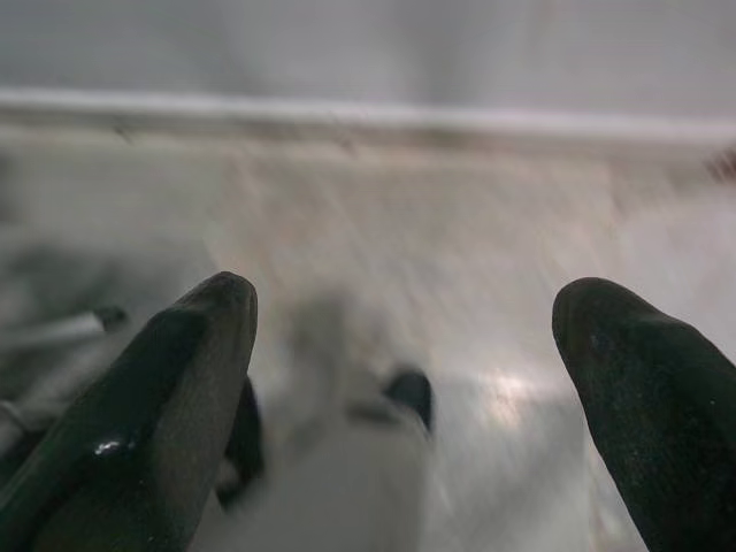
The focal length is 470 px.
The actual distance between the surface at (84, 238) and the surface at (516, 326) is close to 759 mm.
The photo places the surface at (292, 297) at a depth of 675 mm.
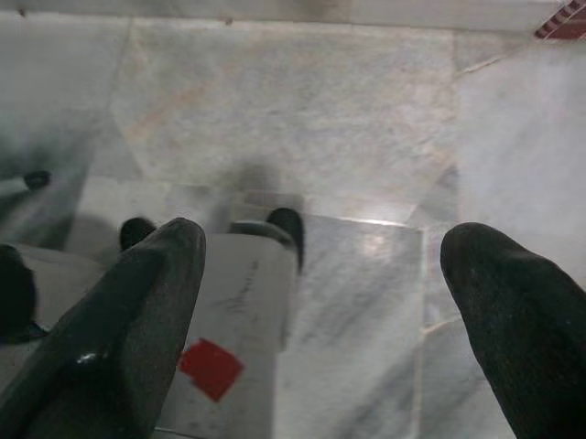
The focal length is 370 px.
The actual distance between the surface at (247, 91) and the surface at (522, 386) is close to 626 mm.
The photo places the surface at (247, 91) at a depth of 632 mm.
